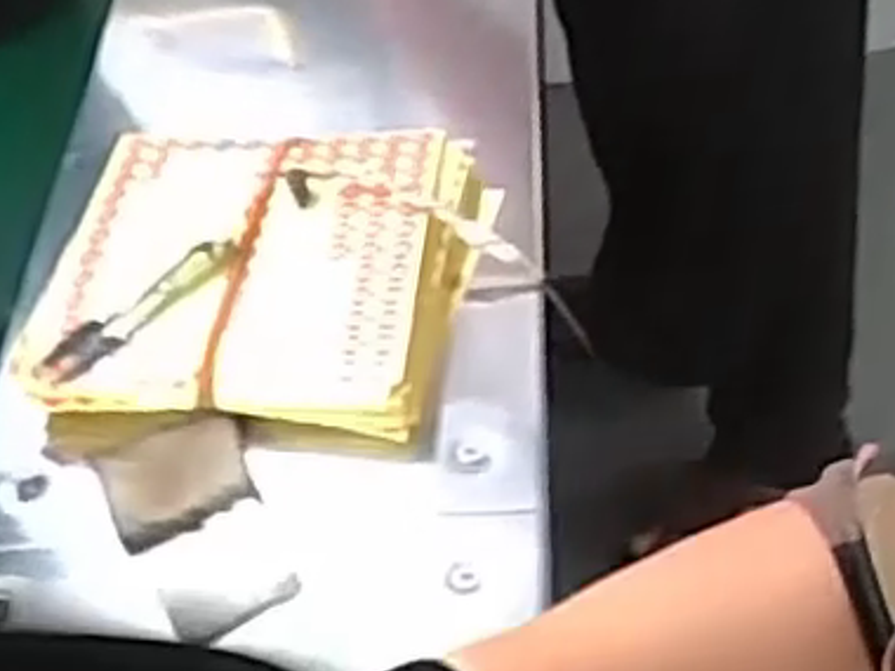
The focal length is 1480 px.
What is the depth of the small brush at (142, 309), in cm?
64.1
